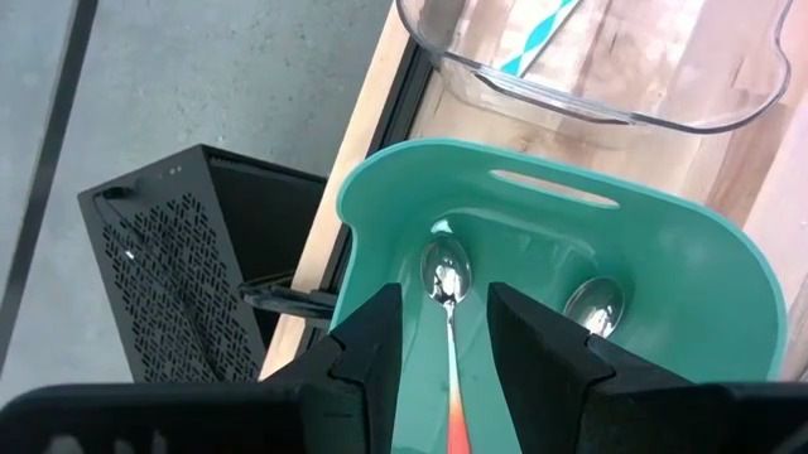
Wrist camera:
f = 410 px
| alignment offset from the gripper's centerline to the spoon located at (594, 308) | right 4.0 in; down 2.9 in |
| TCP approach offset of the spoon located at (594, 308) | 4.7 in |
